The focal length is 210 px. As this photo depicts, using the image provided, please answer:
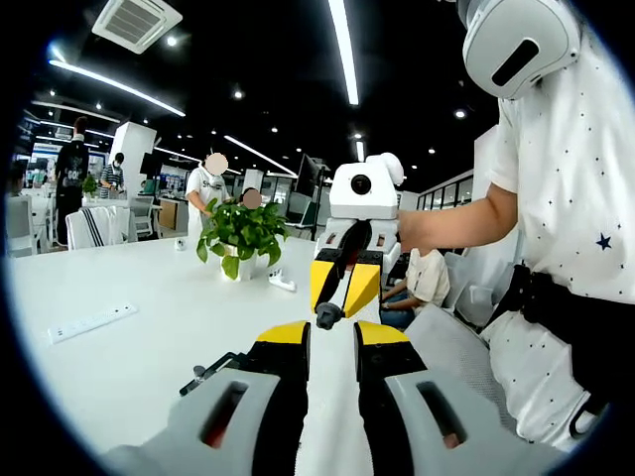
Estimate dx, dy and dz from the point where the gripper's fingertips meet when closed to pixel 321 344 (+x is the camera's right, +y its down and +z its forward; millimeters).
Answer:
(3, 212, 317)

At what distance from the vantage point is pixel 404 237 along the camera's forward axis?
0.988 ft

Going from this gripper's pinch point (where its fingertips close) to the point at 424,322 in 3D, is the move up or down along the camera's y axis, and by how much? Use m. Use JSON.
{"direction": "down", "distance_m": 0.125}

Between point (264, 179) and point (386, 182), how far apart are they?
529.5 cm

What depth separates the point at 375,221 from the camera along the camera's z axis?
24.6cm

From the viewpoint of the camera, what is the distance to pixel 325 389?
29.4 cm

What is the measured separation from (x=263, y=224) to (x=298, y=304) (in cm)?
28.1

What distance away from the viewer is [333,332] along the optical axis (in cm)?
49.0

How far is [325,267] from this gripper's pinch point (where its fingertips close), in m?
0.086

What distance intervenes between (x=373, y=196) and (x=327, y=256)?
8.7 centimetres

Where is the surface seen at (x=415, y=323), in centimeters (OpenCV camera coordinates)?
(19.5, 19.1, 35.6)

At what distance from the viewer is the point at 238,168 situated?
16.834ft

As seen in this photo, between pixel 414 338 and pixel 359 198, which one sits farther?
pixel 414 338

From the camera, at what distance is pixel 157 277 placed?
0.512 m

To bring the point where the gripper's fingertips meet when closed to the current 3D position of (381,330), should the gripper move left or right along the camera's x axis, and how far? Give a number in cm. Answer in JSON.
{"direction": "right", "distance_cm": 2.7}

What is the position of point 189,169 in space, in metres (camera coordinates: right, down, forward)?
(-3.765, -1.751, 4.978)

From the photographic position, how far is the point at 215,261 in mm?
812

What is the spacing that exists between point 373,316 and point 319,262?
480 mm

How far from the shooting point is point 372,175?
0.743 feet

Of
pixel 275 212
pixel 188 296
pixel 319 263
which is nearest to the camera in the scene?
pixel 319 263

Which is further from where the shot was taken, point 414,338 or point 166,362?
point 414,338

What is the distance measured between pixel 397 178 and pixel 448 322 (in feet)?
0.885

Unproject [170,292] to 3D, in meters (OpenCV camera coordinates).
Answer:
(-0.428, 0.180, 0.464)

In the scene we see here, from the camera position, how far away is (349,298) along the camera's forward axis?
6.59 inches

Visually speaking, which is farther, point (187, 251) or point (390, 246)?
point (187, 251)

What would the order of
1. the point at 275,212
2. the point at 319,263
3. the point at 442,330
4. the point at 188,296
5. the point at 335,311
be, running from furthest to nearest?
1. the point at 275,212
2. the point at 188,296
3. the point at 442,330
4. the point at 319,263
5. the point at 335,311

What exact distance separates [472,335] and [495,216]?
0.668ft
